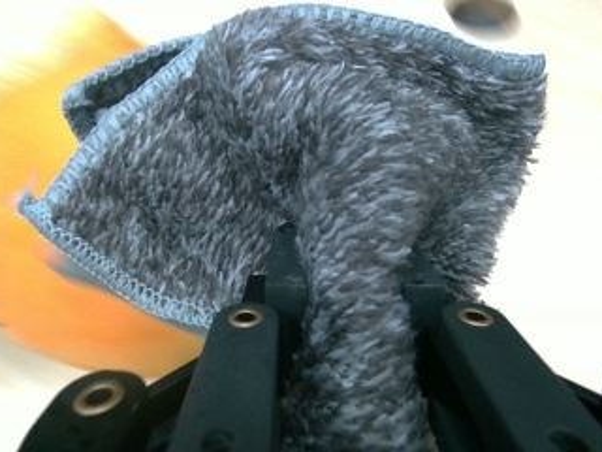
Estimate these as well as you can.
Does the point at (326,19) or the blurred orange toy @ (8,234) sit farther from the camera? -> the blurred orange toy @ (8,234)
Find the depth of the grey cloth @ (300,170). -> 3.5 inches
Range to the point at (196,119)? -> 3.8 inches
